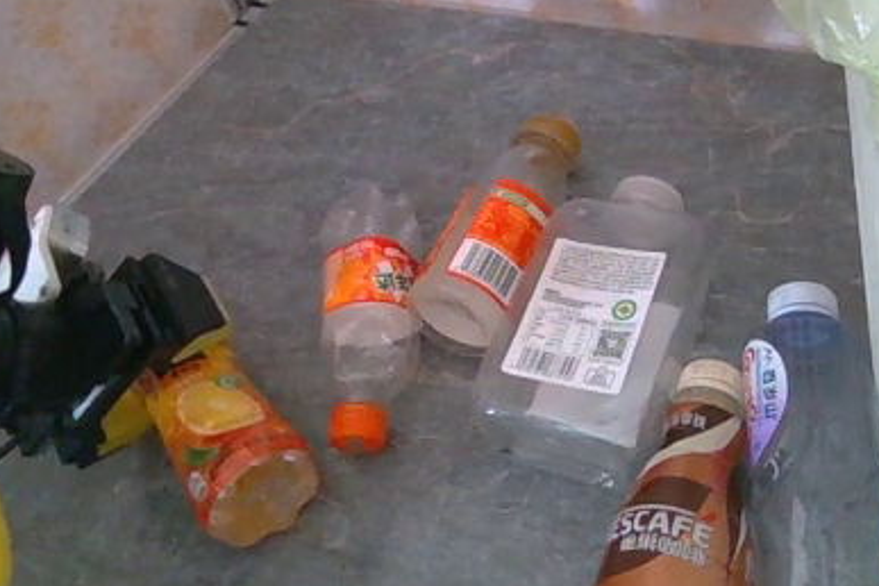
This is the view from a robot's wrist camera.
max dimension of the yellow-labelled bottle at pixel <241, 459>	102 mm
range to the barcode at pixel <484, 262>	467 mm
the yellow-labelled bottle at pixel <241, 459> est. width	61 mm
